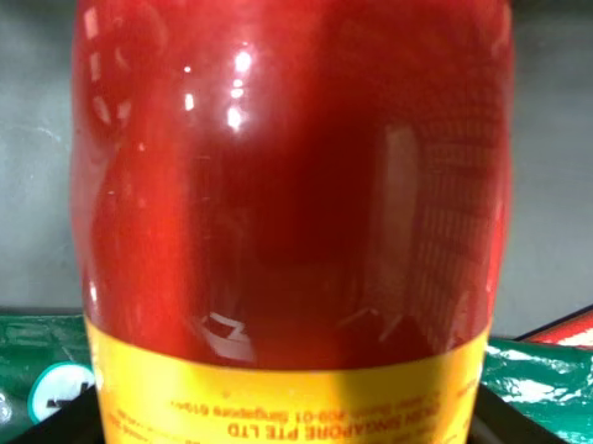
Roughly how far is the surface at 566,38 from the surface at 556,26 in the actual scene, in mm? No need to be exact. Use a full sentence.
Measured point to point, the surface at 566,38 and the surface at 556,26 are 4 millimeters apart.
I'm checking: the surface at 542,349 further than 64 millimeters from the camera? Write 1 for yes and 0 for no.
1
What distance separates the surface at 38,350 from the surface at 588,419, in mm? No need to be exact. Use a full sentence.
The Euclidean distance from the surface at 38,350 to the surface at 588,419 measures 136 millimeters.
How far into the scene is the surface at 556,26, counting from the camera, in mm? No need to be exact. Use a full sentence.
Along the camera's viewing axis, the surface at 556,26 is 96 millimeters out.
